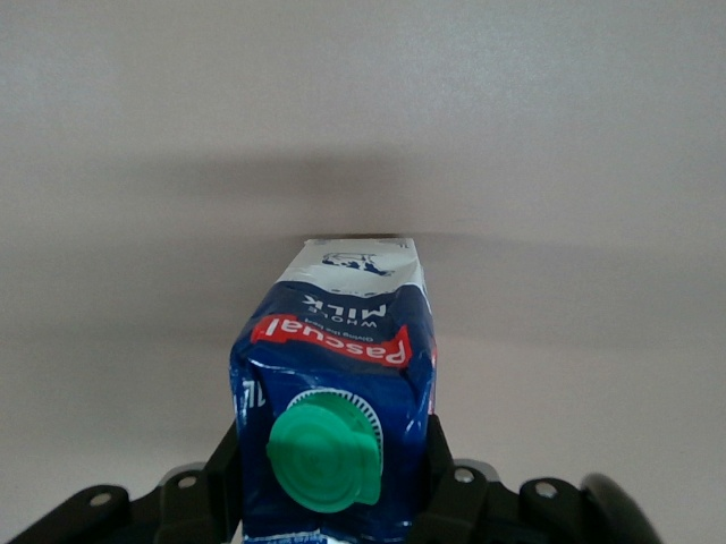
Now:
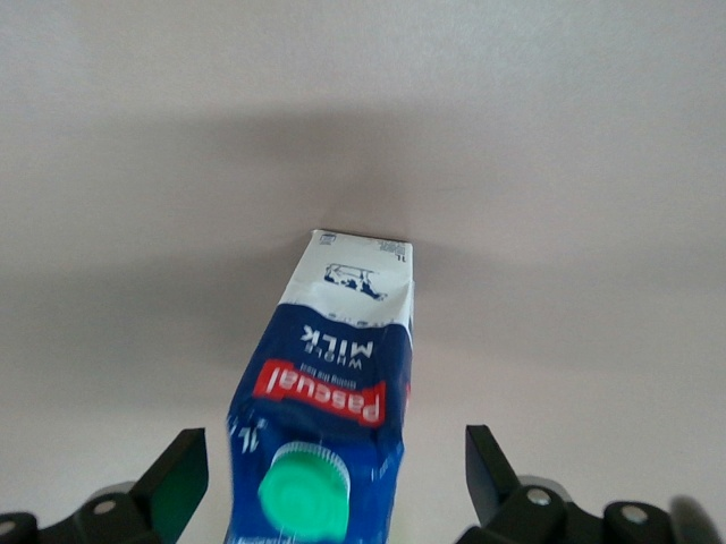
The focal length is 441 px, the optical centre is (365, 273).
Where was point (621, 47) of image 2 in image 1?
[624, 92]
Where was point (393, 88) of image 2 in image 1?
[411, 125]
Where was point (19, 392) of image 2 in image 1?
[19, 418]
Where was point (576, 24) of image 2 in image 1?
[583, 71]
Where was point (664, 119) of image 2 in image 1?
[666, 159]
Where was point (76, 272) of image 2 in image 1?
[91, 295]
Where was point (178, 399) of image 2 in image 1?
[183, 428]
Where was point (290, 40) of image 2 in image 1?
[316, 78]
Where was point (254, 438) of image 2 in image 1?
moved
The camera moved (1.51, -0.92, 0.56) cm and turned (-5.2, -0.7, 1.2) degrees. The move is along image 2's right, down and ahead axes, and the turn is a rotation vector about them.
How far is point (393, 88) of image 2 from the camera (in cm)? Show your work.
Match in image 1: (411, 125)
Lens distortion: small
With the camera's turn undone = (411, 125) rotated by (5.2, 0.7, -1.2) degrees = (415, 78)
Shift in x = 415 - 393 = 22 px
Pixels from centre = 415 - 365 = 50 px
Depth = (focal length * move right - pixels from centre * move ahead) / shift = (441 * 1.51 - 50 * 0.56) / 22 = (665.91 - 28) / 22 = 637.91 / 22 = 29.0 cm
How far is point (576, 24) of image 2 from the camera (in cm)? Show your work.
Match in image 1: (583, 71)
Lens distortion: small
With the camera's turn undone = (583, 71) rotated by (5.2, 0.7, -1.2) degrees = (596, 14)
Shift in x = 596 - 576 = 20 px
Pixels from centre = 596 - 365 = 231 px
Depth = (focal length * move right - pixels from centre * move ahead) / shift = (441 * 1.51 - 231 * 0.56) / 20 = (665.91 - 129.36) / 20 = 536.55 / 20 = 26.8 cm
